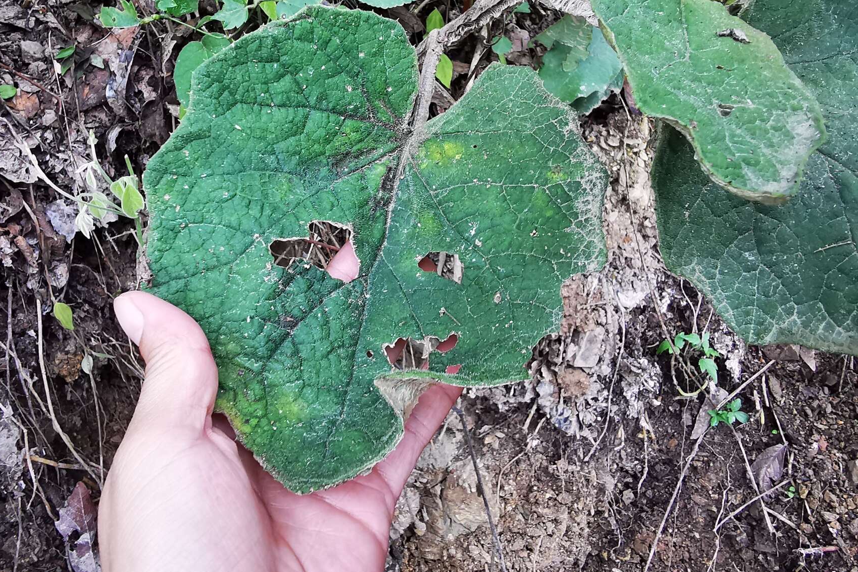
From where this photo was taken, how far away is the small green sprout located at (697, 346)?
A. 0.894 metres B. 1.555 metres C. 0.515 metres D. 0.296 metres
D.
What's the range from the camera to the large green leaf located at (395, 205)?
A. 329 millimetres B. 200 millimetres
B.
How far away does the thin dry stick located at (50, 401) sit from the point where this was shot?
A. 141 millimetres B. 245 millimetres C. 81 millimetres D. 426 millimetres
B.
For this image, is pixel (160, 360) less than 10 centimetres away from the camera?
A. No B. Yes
A.
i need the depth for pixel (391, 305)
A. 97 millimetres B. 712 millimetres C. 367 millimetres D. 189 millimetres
D.
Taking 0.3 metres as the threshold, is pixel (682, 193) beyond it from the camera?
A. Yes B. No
B.
